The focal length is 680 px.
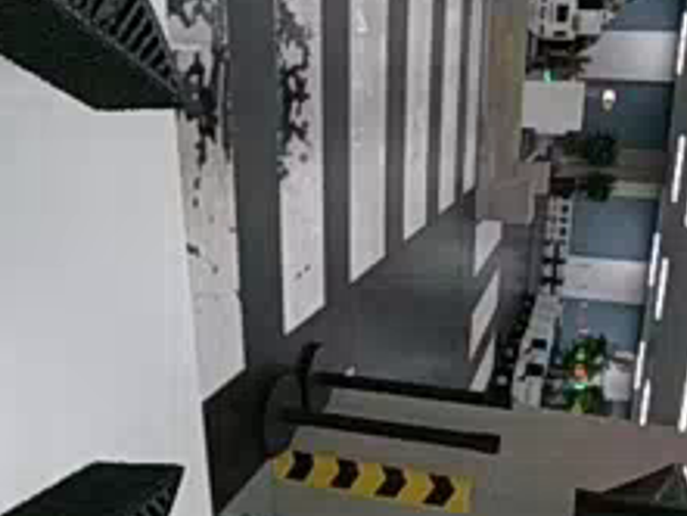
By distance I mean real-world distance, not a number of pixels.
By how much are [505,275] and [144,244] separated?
30.463 feet

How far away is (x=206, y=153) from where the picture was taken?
82.69 inches

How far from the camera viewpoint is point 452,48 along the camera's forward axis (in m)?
5.022

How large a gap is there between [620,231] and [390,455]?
42.714ft

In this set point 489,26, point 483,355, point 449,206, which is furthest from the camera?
point 483,355

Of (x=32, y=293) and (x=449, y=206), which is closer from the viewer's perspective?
(x=32, y=293)

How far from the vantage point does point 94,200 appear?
1.863 feet

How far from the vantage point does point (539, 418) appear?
304.7 cm

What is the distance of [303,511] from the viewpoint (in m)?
2.756

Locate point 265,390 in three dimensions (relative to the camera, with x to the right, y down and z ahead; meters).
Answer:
(-0.288, 0.508, 2.619)

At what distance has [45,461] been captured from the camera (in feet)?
1.766

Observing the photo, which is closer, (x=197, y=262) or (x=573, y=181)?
(x=197, y=262)

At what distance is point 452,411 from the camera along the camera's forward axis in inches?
126.36

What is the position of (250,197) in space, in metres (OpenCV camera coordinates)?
(-0.308, -0.205, 2.367)

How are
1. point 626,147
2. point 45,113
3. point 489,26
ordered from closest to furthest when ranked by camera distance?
point 45,113, point 489,26, point 626,147

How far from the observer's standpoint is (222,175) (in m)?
2.185

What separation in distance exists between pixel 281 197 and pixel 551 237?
13250 millimetres

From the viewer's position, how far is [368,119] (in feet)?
11.196

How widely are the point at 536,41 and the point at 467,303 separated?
4609 mm

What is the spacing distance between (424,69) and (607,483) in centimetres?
281.4

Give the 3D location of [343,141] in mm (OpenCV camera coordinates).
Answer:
(11, -532, 3140)

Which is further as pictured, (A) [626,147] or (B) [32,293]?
(A) [626,147]

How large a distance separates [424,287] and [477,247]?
87.58 inches
